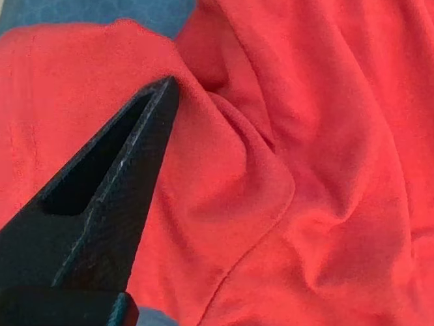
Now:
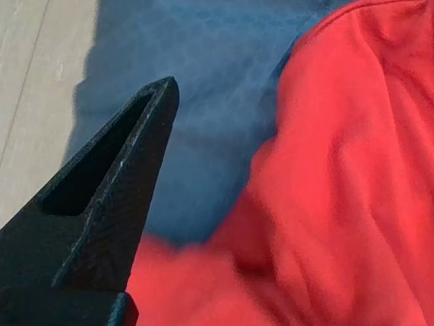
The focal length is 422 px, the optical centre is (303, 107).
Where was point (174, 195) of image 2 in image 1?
[118, 10]
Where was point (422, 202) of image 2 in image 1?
[393, 20]
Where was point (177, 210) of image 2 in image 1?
hidden
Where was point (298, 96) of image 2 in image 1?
out of view
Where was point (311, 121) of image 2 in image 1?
out of view
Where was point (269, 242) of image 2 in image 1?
[222, 48]
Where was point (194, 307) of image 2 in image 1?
hidden
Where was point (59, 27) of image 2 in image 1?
out of view
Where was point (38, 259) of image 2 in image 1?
on the gripper
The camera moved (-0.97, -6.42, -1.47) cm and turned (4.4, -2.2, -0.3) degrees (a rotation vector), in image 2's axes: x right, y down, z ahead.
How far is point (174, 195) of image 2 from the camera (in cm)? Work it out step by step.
Match in image 1: (118, 10)
Lens distortion: small
Corrected for the turn = (118, 10) rotated by (-4.4, 2.2, 0.3) degrees = (140, 44)
Shift in y = 44 - 195 = -151 px
Pixels from centre = 44 - 107 = -63 px
Depth = (focal length * move down - pixels from centre * move ahead) / shift = (422 * (-6.42) - (-63) * (-1.47)) / (-151) = (-2709.24 - 92.61) / (-151) = -2801.85 / (-151) = 18.6 cm
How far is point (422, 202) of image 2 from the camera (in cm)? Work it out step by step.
Match in image 1: (393, 20)
Lens distortion: small
Corrected for the turn = (393, 20) rotated by (-4.4, 2.2, 0.3) degrees = (409, 53)
Shift in y = 53 - 202 = -149 px
Pixels from centre = 53 - 107 = -54 px
Depth = (focal length * move down - pixels from centre * move ahead) / shift = (422 * (-6.42) - (-54) * (-1.47)) / (-149) = (-2709.24 - 79.38) / (-149) = -2788.62 / (-149) = 18.7 cm
